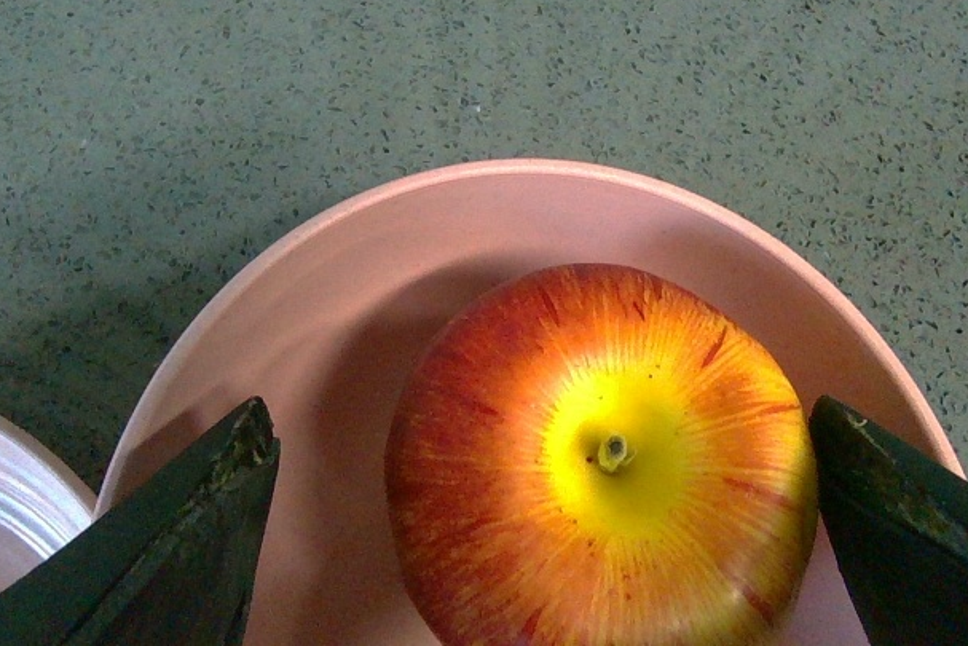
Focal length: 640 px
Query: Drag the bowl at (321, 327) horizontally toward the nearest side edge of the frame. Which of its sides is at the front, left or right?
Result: left
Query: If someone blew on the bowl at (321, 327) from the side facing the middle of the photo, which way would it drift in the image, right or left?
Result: left
